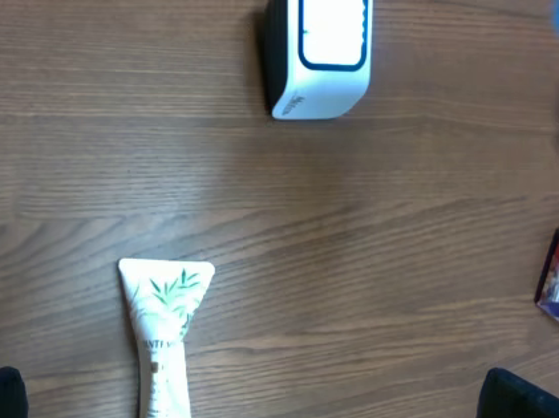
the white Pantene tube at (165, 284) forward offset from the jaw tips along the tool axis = 9.3in.
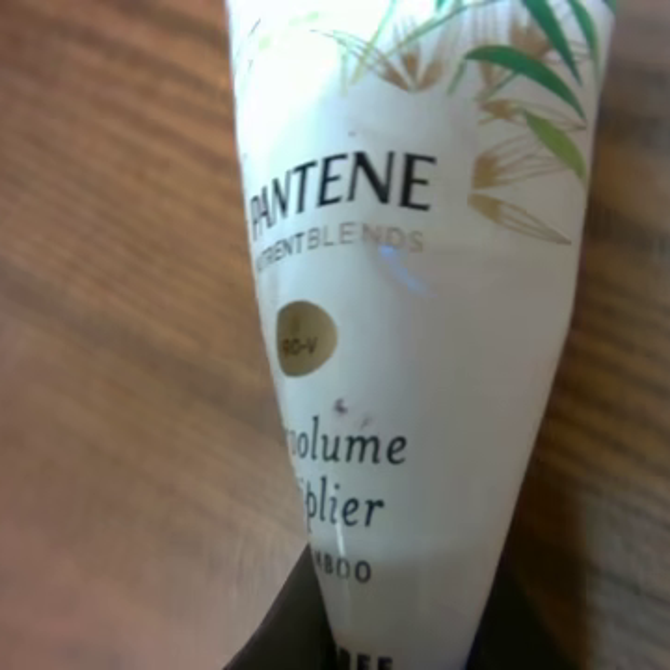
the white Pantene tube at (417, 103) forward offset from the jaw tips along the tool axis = 0.4in.
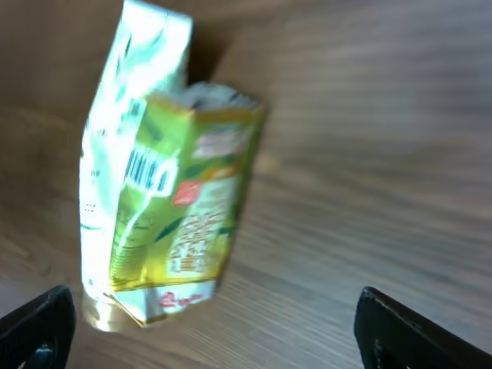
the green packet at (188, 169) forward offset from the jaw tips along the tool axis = 3.3in.
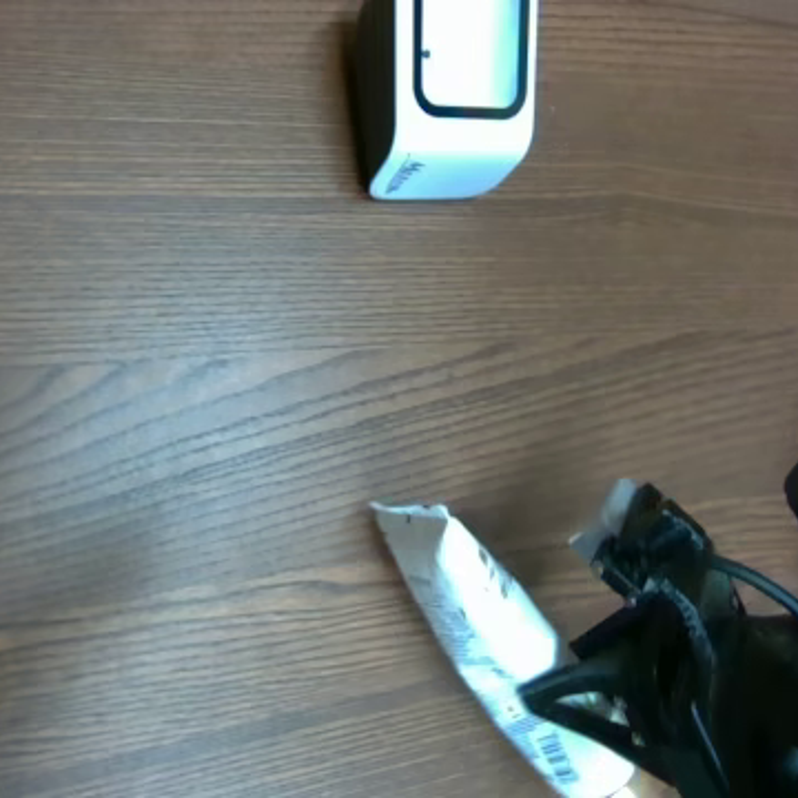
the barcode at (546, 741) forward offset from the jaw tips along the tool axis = 8.0in.
